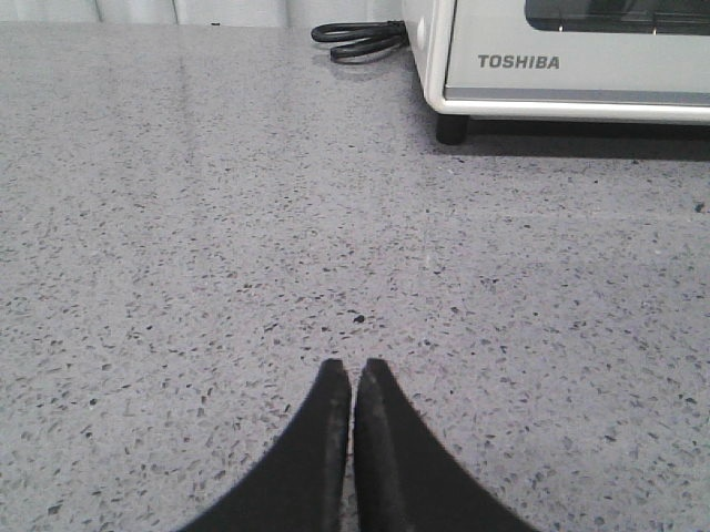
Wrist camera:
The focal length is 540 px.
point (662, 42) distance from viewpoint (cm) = 26.7
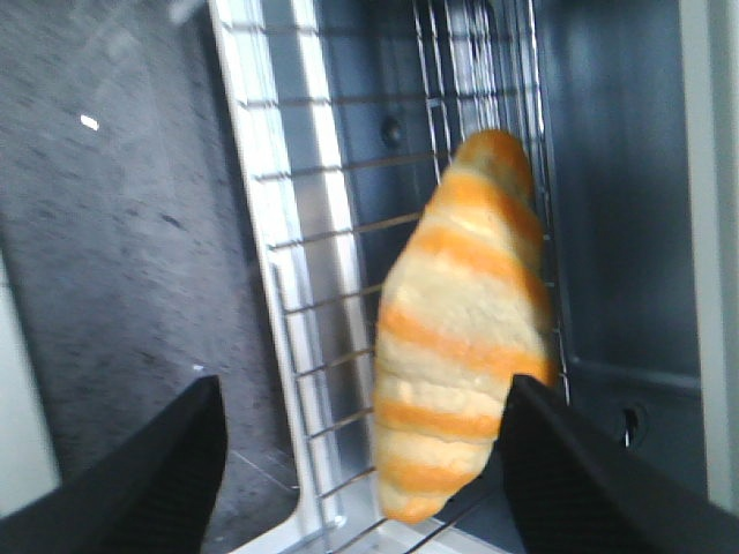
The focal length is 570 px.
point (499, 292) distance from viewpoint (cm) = 22.2
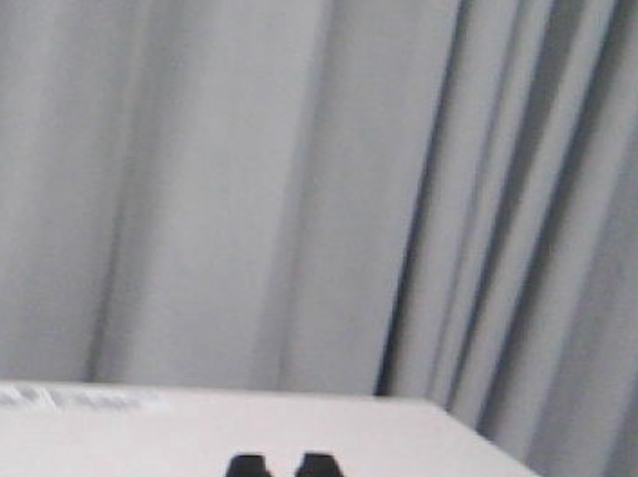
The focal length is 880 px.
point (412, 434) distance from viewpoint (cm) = 48.0
